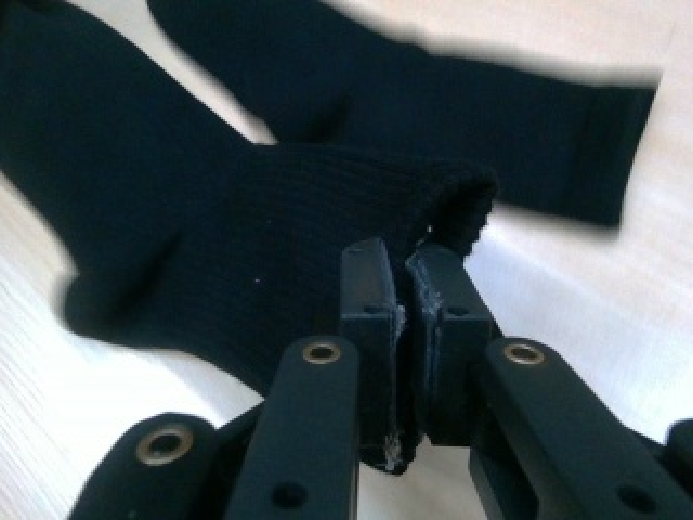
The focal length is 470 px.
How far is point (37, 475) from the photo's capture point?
0.482 feet

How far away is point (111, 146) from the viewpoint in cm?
19.3

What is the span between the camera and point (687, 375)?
0.457ft

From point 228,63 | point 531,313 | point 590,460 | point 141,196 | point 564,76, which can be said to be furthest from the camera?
point 228,63

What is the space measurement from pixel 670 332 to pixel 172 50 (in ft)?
0.825

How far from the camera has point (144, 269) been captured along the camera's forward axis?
0.165m

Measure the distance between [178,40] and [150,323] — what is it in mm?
161

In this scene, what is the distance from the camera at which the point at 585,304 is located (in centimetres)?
15.3

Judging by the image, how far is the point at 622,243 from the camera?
16.2 cm

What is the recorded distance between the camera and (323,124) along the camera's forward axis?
0.202 meters

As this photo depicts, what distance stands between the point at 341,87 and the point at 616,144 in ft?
0.375

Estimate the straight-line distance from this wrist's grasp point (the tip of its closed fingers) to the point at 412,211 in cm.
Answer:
2.0

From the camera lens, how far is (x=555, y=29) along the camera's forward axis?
8.52 inches

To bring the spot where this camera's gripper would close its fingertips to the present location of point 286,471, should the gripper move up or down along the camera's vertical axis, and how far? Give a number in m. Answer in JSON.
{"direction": "down", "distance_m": 0.016}

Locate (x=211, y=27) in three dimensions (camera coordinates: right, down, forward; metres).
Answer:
(-0.069, -0.119, 0.240)

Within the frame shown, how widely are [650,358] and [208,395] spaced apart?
138 millimetres

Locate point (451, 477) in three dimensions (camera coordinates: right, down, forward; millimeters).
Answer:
(30, 62, 133)

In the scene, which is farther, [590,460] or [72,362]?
[72,362]

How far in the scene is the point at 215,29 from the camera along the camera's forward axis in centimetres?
23.9

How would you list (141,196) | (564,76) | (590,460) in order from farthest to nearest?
(564,76) > (141,196) > (590,460)

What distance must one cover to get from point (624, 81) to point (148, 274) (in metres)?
0.203

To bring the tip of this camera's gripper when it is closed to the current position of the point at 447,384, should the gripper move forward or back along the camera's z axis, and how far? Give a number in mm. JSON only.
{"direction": "back", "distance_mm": 35}

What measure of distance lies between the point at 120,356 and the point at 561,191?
0.168 metres

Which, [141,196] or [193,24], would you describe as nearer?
[141,196]

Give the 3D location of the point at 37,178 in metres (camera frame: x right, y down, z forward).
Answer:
(-0.132, -0.035, 0.200)

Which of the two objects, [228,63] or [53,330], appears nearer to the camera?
[53,330]

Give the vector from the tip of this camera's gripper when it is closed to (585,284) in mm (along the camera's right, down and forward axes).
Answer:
(71, 2, 44)
